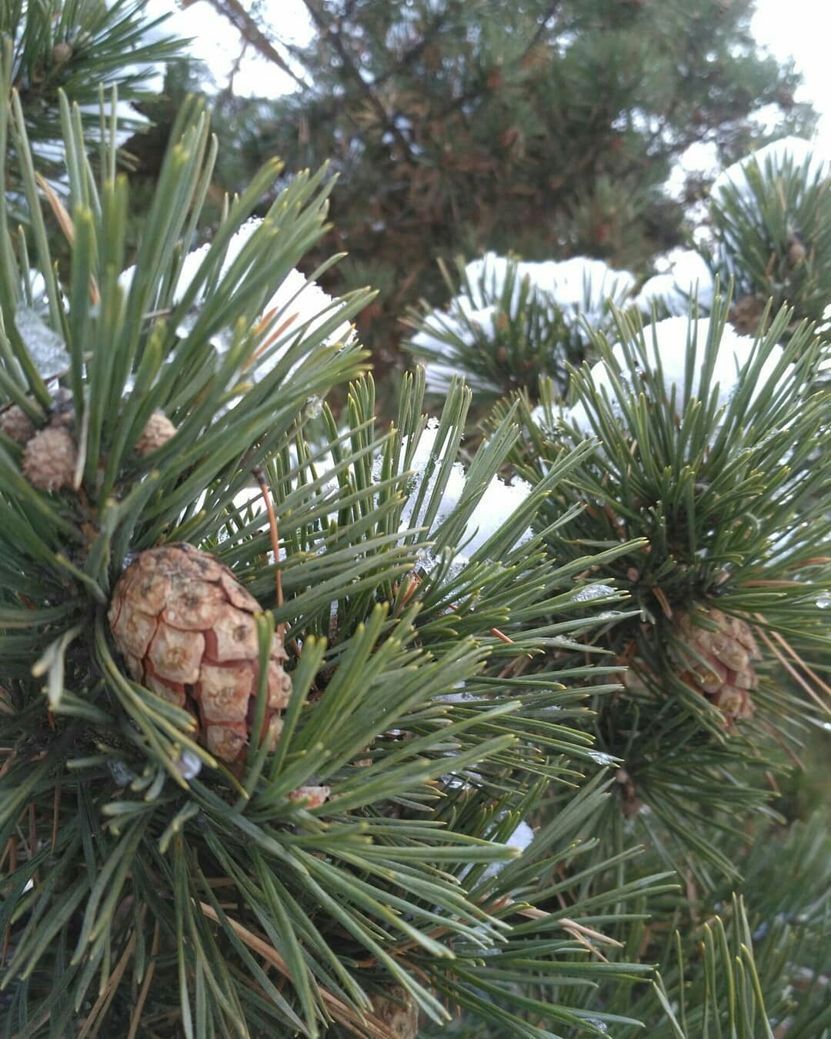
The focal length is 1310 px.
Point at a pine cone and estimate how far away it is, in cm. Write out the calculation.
Location: (196, 643)
Edges: (140, 554), (261, 736)
Size in the image = √((261 − 140)² + (736 − 554)²) = 219 px
True size ≈ 4.9 cm
Depth = focal length × true size / size in the image = 1310 × 4.9 / 219 = 29.3 cm
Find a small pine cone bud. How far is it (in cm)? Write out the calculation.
Location: (50, 459)
Edges: (41, 489), (58, 429)
Size in the image = √((58 − 41)² + (489 − 429)²) = 62 px
True size ≈ 1.3 cm
Depth = focal length × true size / size in the image = 1310 × 1.3 / 62 = 27.5 cm
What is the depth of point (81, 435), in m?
0.28
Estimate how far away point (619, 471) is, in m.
0.43
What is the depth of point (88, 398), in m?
0.28
